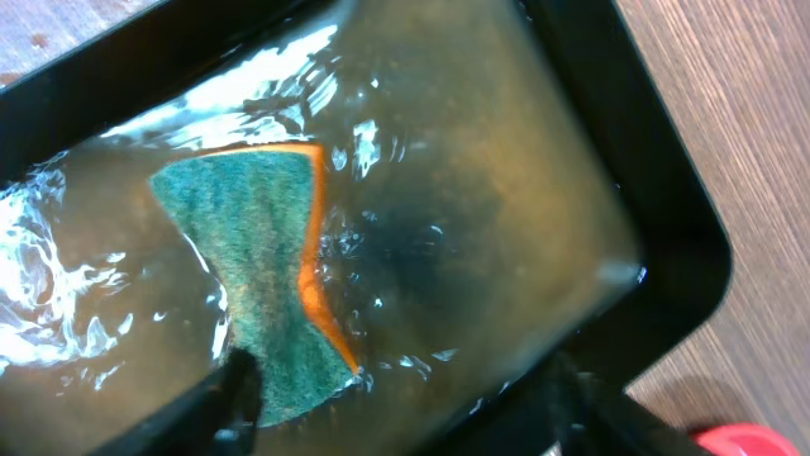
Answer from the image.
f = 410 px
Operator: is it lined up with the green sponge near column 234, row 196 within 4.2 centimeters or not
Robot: no
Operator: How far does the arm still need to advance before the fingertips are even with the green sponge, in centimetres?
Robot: 4.3 centimeters more.
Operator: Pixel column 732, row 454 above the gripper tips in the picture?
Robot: No.
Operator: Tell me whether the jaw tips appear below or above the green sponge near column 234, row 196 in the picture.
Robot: The jaw tips appear below the green sponge near column 234, row 196 in the picture.
